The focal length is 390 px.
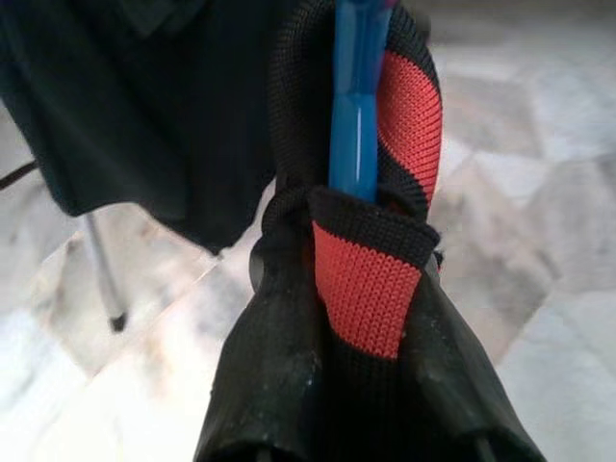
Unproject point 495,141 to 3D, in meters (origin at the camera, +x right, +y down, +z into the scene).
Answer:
(0.443, -0.219, 0.910)

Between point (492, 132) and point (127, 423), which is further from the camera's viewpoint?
point (492, 132)

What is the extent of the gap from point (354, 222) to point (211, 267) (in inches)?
31.15

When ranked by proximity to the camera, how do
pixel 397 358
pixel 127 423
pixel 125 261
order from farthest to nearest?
1. pixel 125 261
2. pixel 127 423
3. pixel 397 358

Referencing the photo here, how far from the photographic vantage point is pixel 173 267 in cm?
82.1

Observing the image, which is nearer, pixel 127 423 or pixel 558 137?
pixel 127 423

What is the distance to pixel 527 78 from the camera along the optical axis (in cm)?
98.9

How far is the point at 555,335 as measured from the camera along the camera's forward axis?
708mm

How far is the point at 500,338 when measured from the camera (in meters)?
0.710

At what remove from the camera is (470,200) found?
0.848 metres

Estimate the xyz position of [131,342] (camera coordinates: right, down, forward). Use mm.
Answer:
(-344, 210, 756)

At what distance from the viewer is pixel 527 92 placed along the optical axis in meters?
0.967

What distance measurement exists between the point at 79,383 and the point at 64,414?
54 millimetres

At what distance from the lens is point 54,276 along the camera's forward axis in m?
0.834

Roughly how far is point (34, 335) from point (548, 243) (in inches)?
41.93

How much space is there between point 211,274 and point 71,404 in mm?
341

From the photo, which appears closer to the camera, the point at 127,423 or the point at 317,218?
the point at 317,218

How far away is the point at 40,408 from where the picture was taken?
2.343ft

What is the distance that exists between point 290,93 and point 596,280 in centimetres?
89.7

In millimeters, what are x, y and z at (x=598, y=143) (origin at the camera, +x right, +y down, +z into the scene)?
(669, -210, 885)

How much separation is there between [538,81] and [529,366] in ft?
2.365

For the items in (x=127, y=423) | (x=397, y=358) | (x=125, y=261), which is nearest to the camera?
(x=397, y=358)

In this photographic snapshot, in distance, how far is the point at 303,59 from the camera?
0.073 m
